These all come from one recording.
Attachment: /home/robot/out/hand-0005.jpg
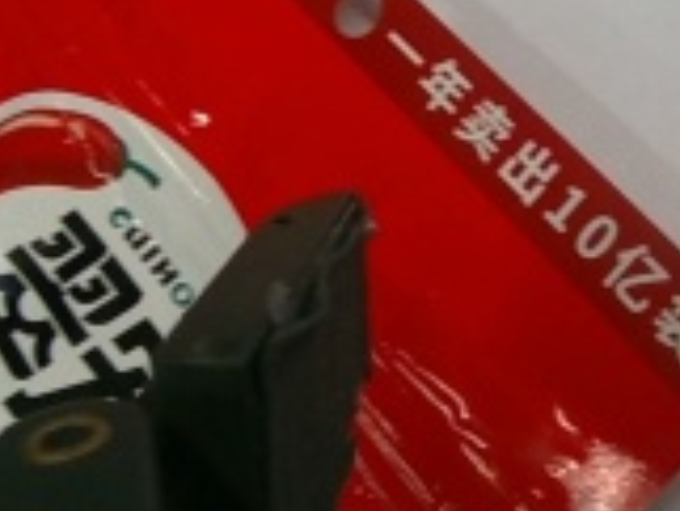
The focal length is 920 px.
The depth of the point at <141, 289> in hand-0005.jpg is 15.1 cm.
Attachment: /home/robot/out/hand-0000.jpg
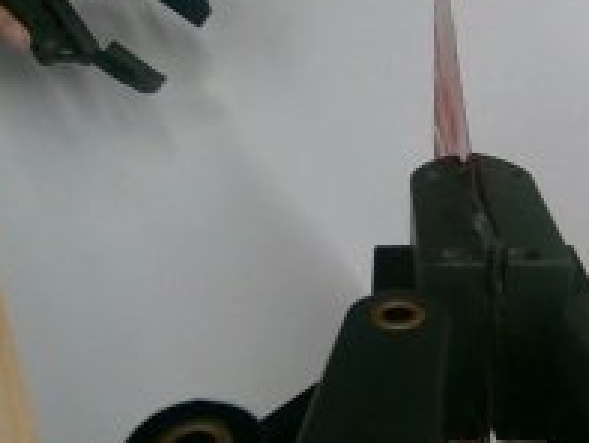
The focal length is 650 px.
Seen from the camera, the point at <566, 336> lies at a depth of 6.7 cm.
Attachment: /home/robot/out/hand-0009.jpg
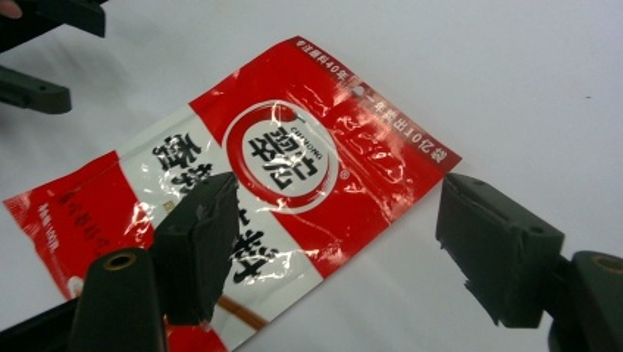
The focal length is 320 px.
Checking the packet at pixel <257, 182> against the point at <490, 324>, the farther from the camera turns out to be the packet at pixel <257, 182>.
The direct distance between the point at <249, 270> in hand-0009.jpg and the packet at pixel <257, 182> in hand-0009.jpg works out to 5.4 cm.
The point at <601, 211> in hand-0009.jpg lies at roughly 17.7 cm from the camera.
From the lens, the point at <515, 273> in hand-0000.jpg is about 7.7 cm away.
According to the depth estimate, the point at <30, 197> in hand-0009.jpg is 19.6 cm from the camera.
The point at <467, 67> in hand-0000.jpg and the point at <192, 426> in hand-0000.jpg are 43.4 cm apart.
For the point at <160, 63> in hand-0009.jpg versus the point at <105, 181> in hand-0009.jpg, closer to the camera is the point at <105, 181> in hand-0009.jpg.
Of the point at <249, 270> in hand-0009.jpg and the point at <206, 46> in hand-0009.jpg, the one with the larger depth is the point at <206, 46> in hand-0009.jpg.
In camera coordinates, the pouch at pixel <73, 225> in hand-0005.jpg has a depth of 15.8 cm.
